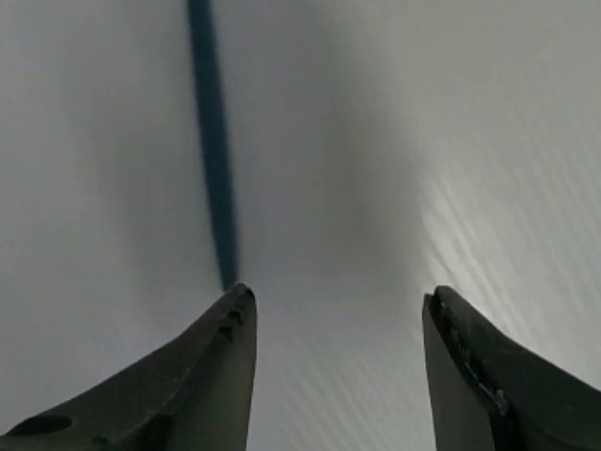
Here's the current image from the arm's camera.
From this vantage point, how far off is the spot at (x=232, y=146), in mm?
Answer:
203mm.
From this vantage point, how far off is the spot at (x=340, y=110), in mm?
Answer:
199mm.
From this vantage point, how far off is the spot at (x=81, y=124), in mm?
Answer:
205mm.
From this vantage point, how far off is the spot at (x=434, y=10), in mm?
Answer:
193mm.
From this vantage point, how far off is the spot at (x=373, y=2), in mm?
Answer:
194mm.
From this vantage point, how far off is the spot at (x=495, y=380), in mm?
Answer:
90mm.
